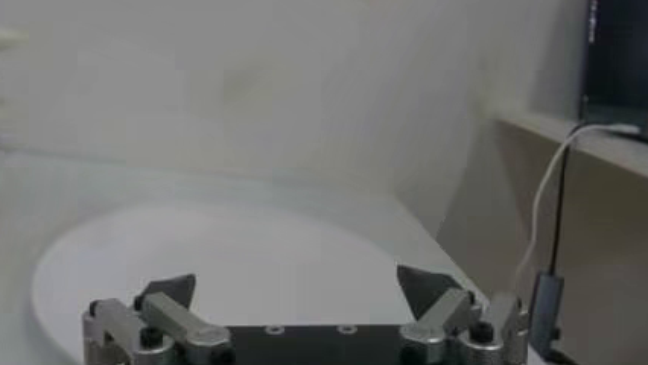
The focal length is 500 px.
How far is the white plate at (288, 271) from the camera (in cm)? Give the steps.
Real size ≈ 30.2 cm
Edge pixels: (33, 295), (380, 250)
Size in pixels = √((380 - 33)² + (295 - 250)²) = 350 px
Depth = focal length × real size / size in pixels = 500 × 30.2 / 350 = 43.1 cm
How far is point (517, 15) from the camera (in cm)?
72.8
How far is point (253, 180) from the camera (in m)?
0.751
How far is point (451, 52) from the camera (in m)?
0.734
